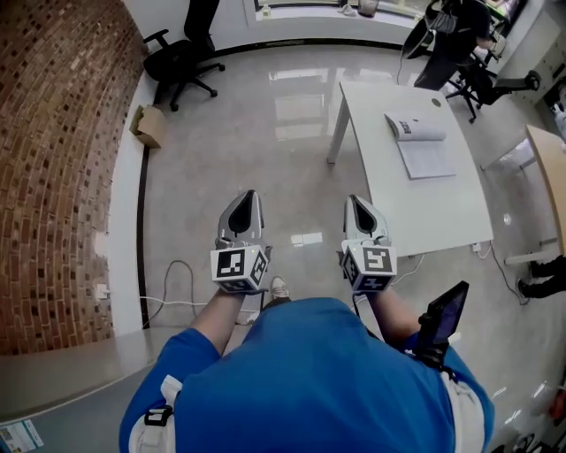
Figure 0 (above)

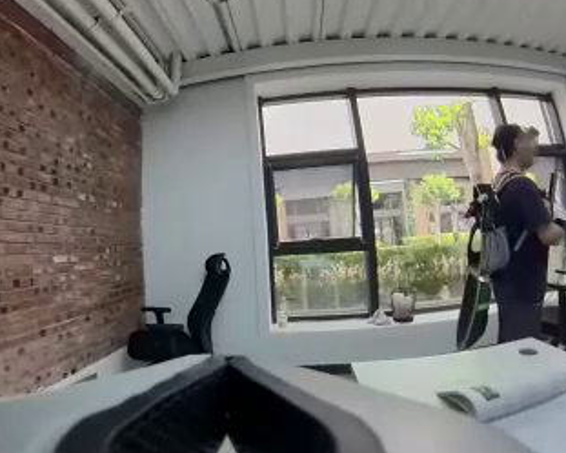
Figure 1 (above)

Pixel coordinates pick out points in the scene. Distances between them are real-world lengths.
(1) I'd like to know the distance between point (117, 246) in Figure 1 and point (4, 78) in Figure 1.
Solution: 4.6 feet
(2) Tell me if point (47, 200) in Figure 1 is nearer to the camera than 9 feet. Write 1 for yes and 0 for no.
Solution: 1
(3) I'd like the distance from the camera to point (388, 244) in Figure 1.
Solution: 8.4 feet
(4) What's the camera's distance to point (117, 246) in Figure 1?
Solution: 6.2 feet
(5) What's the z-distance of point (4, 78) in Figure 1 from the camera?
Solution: 2.8 feet
